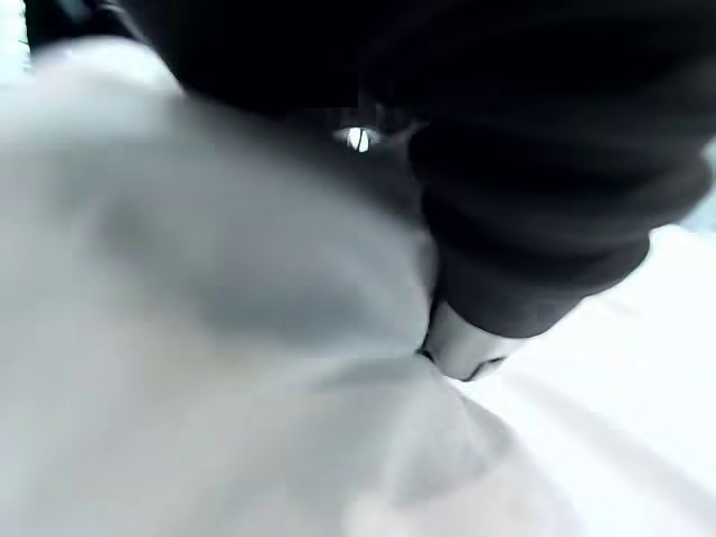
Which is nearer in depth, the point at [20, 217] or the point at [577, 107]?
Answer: the point at [577, 107]
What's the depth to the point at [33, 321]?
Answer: 6.5 cm
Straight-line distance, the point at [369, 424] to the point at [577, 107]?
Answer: 6.8 cm
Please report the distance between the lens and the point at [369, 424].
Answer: 7.6 cm
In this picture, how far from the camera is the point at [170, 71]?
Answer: 7.6 cm
